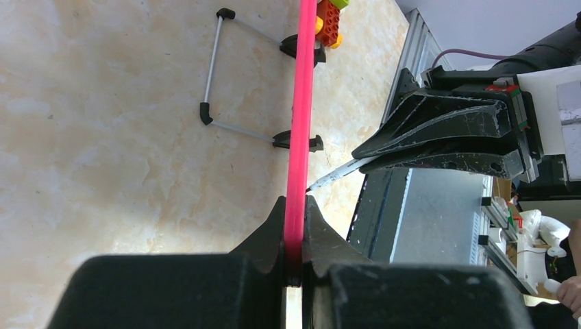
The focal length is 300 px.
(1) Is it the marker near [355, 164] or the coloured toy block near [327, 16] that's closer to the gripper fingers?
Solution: The marker.
